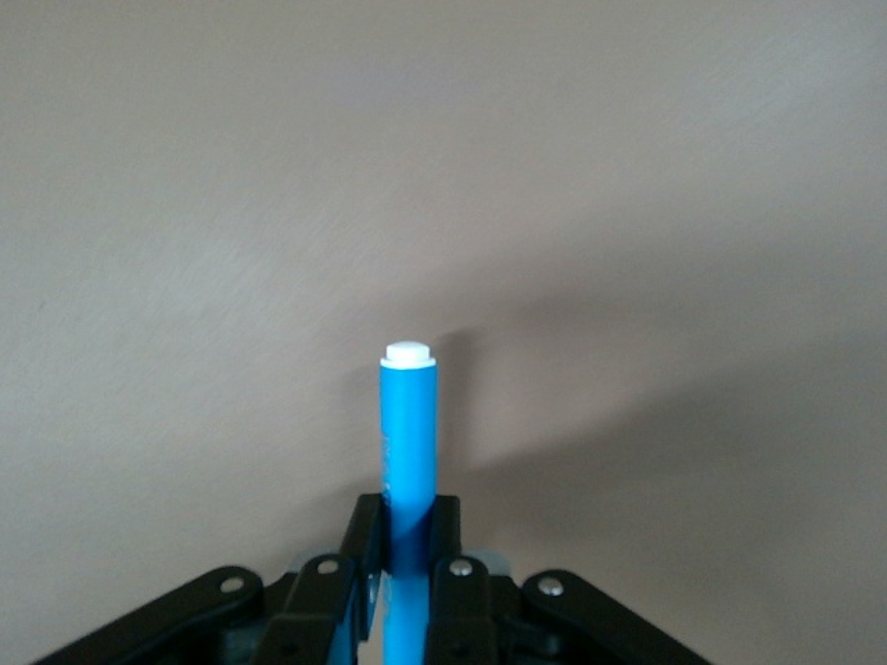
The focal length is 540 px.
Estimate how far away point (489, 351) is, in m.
0.182
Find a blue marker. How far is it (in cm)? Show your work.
Pixel: (408, 374)
Edges: (385, 502), (433, 502)
Span in the image = 433 − 385 = 48 px
Physical span ≈ 1.3 cm
Depth = focal length × physical span ÷ span in the image = 540 × 1.3 ÷ 48 = 14.6 cm
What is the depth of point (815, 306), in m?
0.177
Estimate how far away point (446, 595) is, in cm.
10.9
